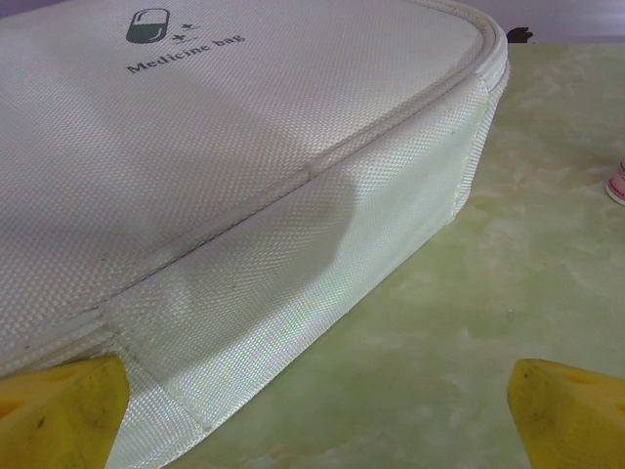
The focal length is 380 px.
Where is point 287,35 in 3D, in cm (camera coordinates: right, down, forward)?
(-1.1, -8.7, 16.6)

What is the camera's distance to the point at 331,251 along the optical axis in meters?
0.132

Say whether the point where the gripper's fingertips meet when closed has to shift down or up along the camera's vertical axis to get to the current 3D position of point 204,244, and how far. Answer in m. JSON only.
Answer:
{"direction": "up", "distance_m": 0.027}

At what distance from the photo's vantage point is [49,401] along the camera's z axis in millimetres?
70

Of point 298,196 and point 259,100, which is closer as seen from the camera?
point 298,196

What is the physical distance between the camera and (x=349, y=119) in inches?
4.90

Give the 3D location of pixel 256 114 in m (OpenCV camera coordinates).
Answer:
(-0.019, -0.040, 0.127)

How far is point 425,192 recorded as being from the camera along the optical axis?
16.3 centimetres

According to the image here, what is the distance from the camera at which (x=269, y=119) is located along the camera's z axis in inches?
4.92

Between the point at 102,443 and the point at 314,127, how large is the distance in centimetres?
10.1

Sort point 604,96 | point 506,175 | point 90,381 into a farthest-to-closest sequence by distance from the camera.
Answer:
1. point 604,96
2. point 506,175
3. point 90,381

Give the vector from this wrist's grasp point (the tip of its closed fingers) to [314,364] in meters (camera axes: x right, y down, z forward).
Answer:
(0.000, 0.028, 0.075)

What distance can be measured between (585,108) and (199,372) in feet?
1.059

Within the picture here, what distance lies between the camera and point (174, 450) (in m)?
0.143

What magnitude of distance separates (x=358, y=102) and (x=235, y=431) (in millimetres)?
135

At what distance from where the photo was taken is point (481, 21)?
0.172 m

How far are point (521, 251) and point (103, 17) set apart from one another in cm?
24.9

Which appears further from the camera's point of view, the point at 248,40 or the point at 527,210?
the point at 527,210

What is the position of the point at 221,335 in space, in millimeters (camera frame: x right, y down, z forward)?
(-27, 30, 115)

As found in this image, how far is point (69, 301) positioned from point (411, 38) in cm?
15.5

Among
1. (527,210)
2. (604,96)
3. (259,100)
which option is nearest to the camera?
(259,100)

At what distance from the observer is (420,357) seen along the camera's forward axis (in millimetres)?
169

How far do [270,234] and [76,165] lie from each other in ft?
0.208

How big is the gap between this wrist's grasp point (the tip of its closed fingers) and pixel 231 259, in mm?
33

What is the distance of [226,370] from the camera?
129mm

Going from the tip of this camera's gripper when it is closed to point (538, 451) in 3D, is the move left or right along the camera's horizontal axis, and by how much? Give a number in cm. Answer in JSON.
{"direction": "right", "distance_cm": 4.9}
